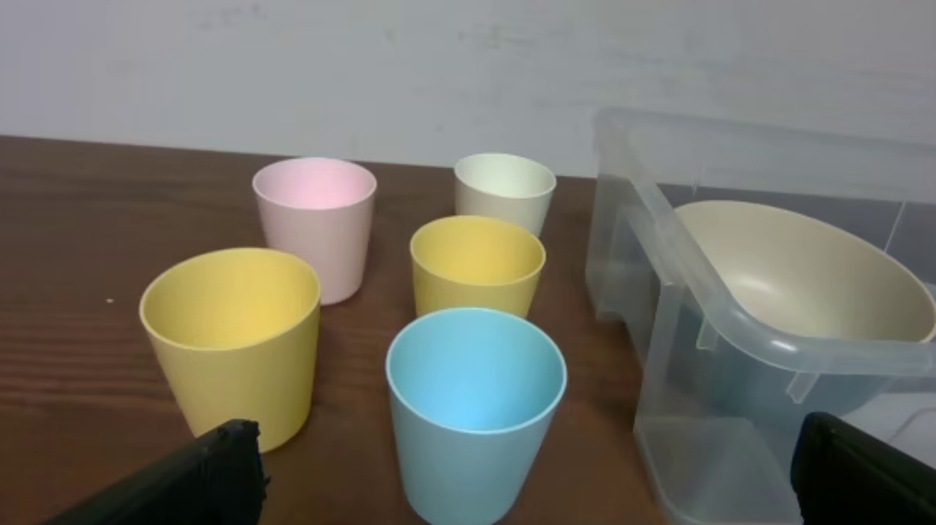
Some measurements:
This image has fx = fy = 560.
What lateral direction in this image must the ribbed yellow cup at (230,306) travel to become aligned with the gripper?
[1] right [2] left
1
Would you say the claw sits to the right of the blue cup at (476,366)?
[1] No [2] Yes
2
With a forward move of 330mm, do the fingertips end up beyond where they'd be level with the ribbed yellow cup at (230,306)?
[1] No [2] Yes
2
